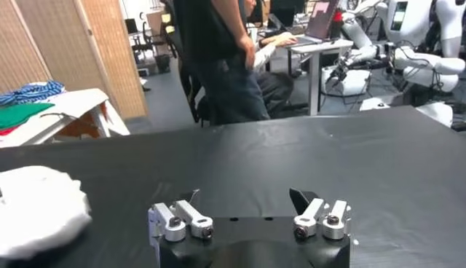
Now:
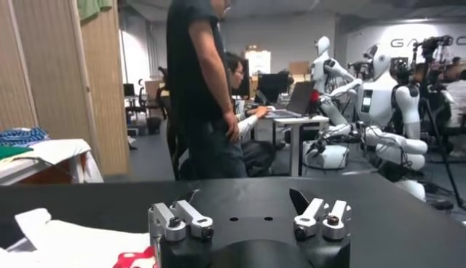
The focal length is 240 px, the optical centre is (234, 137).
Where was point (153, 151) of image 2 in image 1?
[168, 91]
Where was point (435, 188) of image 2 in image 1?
[463, 109]
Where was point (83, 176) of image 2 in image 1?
[106, 124]
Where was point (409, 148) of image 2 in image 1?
[443, 69]
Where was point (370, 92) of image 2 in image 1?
[405, 4]
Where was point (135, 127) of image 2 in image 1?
[145, 67]
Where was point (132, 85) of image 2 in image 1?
[133, 20]
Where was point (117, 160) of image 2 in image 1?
[134, 104]
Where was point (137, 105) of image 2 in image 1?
[143, 42]
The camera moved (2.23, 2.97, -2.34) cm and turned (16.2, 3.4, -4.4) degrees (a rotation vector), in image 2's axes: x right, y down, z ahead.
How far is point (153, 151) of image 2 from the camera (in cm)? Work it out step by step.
In image 1: (168, 91)
Lens distortion: small
Corrected for the turn = (168, 91) rotated by (-16.2, -3.4, 4.4) degrees = (155, 154)
Parallax in y = 154 - 151 = 3 px, too small to triangulate
Estimated depth ≈ 381.3 cm
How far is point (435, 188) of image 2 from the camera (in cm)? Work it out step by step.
In image 1: (463, 109)
Lens distortion: small
Corrected for the turn = (463, 109) rotated by (-16.2, -3.4, 4.4) degrees = (440, 194)
Parallax in y = 194 - 188 = 6 px, too small to triangulate
Estimated depth ≈ 218.2 cm
